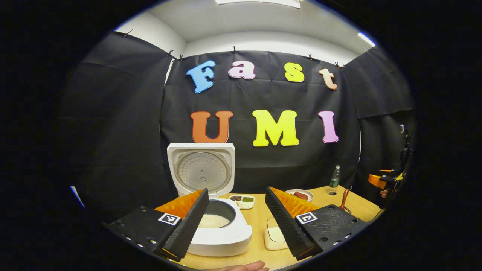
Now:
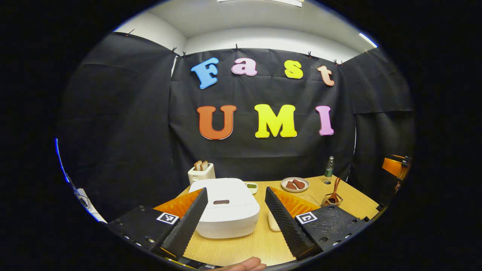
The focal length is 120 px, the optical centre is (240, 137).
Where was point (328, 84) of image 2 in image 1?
[331, 87]
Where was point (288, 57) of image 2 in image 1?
[288, 59]
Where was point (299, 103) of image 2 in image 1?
[300, 108]
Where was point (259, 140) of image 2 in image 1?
[257, 149]
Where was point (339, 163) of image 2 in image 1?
[344, 171]
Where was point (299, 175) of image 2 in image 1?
[301, 187]
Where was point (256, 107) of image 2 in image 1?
[254, 112]
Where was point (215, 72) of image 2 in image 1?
[211, 75]
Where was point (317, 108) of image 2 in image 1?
[320, 114]
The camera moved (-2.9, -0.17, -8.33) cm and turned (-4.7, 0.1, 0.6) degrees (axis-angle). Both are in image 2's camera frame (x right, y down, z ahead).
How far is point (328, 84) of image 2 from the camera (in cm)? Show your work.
In image 1: (331, 87)
Lens distortion: too large to triangulate
Depth by eye ≈ 81.4 cm
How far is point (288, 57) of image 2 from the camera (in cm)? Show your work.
In image 1: (288, 59)
Lens distortion: too large to triangulate
Depth by eye ≈ 83.6 cm
